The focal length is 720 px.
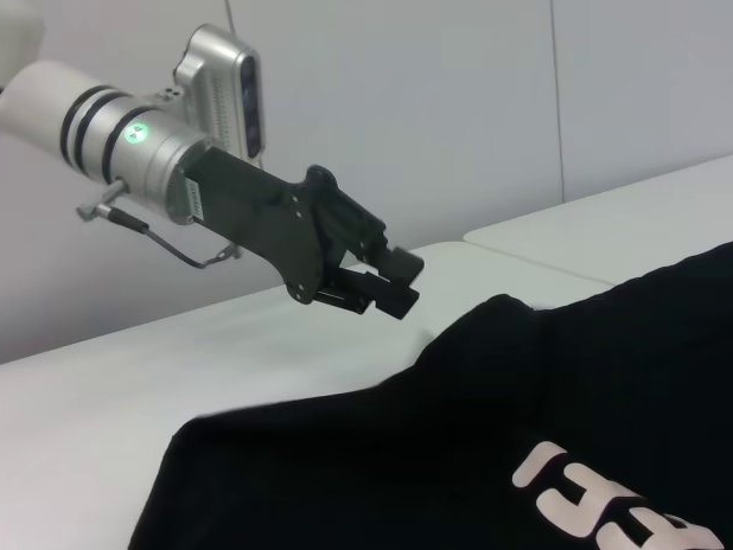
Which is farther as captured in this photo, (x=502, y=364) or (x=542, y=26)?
(x=542, y=26)

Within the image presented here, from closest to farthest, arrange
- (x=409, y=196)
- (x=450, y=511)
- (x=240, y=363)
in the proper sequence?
1. (x=450, y=511)
2. (x=240, y=363)
3. (x=409, y=196)

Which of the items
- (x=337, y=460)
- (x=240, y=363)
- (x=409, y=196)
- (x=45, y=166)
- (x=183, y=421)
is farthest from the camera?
(x=409, y=196)

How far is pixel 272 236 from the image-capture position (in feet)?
1.486

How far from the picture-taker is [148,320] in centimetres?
81.8

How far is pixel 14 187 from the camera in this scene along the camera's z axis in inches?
29.04

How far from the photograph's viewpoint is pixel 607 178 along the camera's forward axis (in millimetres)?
1017

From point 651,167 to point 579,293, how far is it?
496 millimetres

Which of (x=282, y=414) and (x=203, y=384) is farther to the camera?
(x=203, y=384)

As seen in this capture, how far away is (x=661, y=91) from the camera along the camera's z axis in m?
1.011

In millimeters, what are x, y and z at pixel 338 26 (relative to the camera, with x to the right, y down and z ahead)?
(-31, -282, 821)

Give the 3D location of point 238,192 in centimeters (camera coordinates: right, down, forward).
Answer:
(-8.0, -5.2, 45.1)

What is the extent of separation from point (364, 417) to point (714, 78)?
0.851 meters

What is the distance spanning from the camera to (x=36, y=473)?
0.487 m

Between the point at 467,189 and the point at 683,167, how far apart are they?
35.6 centimetres

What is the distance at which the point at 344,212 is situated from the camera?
1.458ft

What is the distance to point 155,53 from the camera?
29.74 inches

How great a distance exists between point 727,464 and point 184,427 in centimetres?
32.5

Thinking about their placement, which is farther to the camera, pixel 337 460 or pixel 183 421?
pixel 183 421

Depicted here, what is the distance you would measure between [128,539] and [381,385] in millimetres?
184

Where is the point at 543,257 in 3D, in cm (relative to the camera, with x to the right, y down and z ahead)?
(18.5, -1.8, 74.7)

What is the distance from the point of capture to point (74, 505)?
43.9cm

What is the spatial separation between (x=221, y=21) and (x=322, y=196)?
41.9 centimetres
